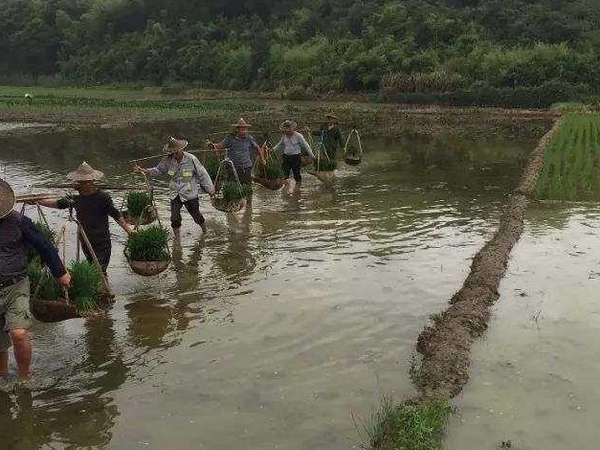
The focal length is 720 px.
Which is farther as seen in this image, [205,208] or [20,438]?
[205,208]

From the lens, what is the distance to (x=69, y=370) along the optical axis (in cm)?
540

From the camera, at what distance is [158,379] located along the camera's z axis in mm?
5171

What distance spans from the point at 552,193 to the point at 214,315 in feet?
26.1

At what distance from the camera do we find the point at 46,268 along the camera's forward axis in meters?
5.78

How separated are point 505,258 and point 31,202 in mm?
5052

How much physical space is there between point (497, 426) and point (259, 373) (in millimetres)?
1747

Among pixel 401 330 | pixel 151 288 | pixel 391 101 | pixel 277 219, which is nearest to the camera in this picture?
pixel 401 330

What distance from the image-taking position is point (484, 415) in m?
4.43

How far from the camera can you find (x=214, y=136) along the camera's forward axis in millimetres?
24368

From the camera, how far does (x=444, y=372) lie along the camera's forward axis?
4896 mm

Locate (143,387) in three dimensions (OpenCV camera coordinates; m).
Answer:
(-1.11, 1.15, 5.05)

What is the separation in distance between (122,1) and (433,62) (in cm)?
4133

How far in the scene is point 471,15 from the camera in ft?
174

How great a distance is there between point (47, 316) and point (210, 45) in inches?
2410

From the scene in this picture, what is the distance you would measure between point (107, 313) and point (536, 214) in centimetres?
701

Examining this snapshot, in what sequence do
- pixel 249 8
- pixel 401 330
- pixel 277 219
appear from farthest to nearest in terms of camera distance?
1. pixel 249 8
2. pixel 277 219
3. pixel 401 330

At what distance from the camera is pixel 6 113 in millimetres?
34747

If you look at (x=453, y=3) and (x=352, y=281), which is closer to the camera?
(x=352, y=281)

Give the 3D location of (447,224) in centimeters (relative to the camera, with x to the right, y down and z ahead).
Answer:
(215, 0, 1040)

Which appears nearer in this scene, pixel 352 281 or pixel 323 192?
pixel 352 281

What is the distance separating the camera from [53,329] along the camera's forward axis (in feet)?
20.7

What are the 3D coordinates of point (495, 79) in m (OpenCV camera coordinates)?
(11.36, -8.41, 41.88)
